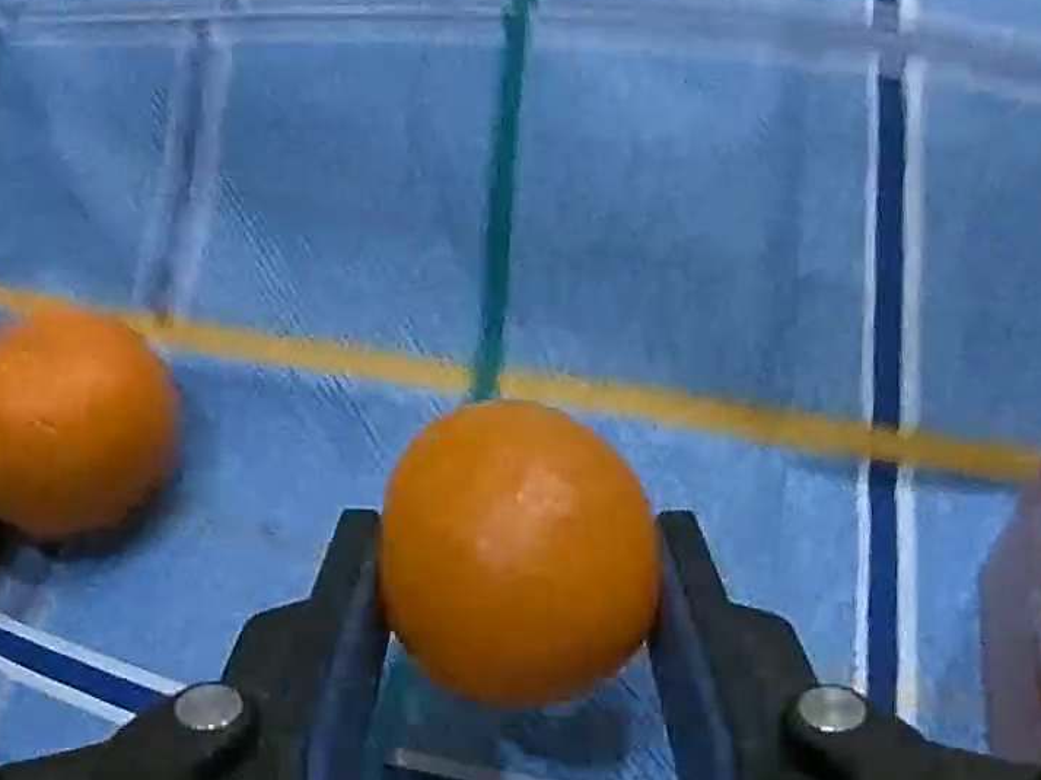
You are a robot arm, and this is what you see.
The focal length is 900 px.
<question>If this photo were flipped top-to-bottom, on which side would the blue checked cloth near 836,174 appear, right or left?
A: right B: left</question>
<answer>A</answer>
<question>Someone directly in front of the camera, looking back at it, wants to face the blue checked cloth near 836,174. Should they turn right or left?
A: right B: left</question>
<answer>B</answer>
